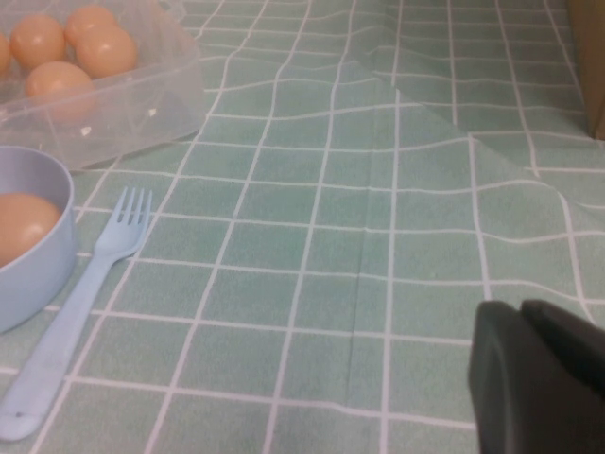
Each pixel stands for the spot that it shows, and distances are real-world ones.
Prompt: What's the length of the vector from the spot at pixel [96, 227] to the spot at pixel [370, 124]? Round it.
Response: Somewhere around 20cm.

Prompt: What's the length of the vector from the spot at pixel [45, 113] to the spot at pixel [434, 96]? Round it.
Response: Somewhere around 28cm.

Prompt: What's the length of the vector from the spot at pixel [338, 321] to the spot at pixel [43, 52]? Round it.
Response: Somewhere around 32cm.

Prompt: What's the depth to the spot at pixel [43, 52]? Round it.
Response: Close to 44cm.

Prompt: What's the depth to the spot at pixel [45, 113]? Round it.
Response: Maybe 36cm.

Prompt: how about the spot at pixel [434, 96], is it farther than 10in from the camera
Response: yes

